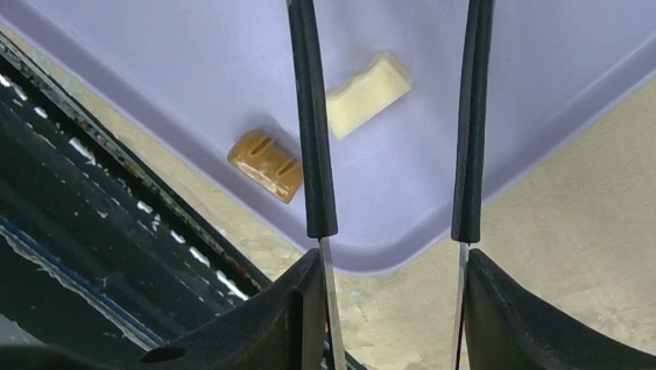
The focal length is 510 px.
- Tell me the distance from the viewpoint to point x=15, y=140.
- 24.3 cm
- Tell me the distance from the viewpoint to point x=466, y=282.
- 13.0 cm
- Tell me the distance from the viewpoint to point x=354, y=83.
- 19.4 cm
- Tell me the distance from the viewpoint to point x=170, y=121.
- 22.7 cm
